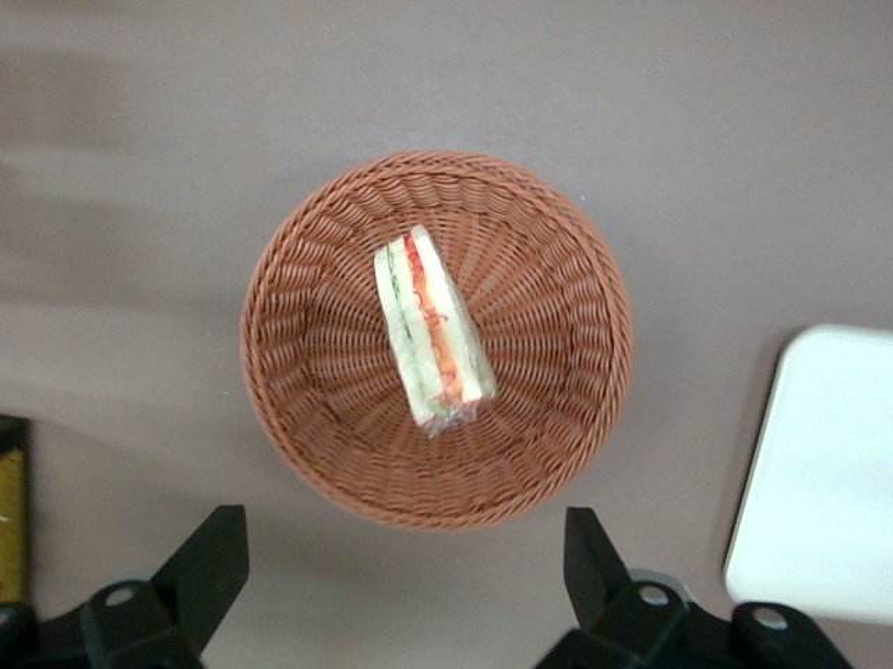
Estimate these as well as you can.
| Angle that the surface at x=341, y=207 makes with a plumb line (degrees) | 28 |
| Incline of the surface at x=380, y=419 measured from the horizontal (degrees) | 4 |
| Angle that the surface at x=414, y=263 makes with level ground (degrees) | 45 |
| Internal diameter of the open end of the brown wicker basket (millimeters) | 272 |
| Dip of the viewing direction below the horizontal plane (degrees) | 78 |
